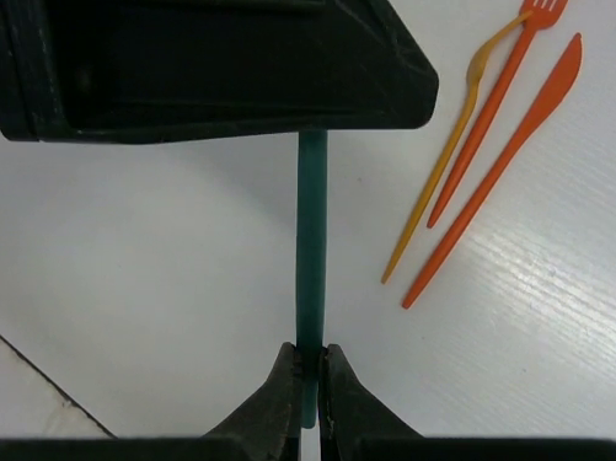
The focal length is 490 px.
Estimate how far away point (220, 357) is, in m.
0.34
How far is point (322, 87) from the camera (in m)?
0.10
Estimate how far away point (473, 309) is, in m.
0.29
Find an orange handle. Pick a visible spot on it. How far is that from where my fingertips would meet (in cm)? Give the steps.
Where the fingertips would meet: at (311, 354), depth ≈ 14.9 cm
Orange handle: at (488, 112), depth ≈ 28.4 cm
Ahead = object depth - fingertip depth = 28.4 - 14.9 = 13.5 cm
Right of the fingertips ≈ 10.3 cm
Down from the fingertips ≈ -12.2 cm
Total distance = √(ahead² + right² + down²) = √(13.5² + 10.3² + (-12.2)²) = 20.9 cm
